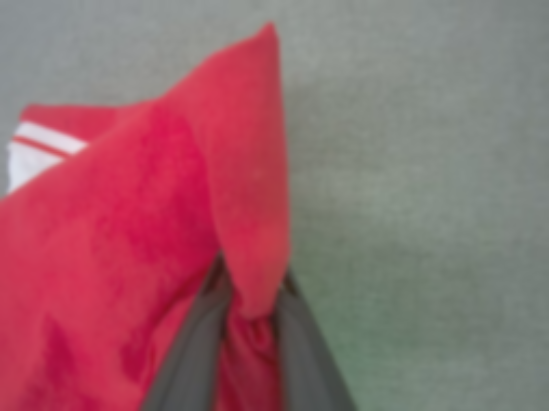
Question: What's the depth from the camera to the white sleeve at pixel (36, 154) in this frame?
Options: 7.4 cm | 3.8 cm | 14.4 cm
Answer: 14.4 cm

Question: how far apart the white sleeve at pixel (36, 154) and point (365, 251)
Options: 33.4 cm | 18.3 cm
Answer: 18.3 cm

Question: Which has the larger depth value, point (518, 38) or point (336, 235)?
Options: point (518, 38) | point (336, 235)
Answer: point (518, 38)

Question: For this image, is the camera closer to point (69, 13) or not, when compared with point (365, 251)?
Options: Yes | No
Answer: No

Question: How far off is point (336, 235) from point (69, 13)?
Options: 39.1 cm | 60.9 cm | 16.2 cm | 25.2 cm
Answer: 25.2 cm

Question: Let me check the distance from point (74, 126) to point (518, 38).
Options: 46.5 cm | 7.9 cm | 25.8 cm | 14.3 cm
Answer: 25.8 cm

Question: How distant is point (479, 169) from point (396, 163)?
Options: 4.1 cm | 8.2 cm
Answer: 4.1 cm

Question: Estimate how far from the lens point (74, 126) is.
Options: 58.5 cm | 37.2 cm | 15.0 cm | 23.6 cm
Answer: 15.0 cm

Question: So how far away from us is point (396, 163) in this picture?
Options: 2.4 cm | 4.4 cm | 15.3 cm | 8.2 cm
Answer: 15.3 cm

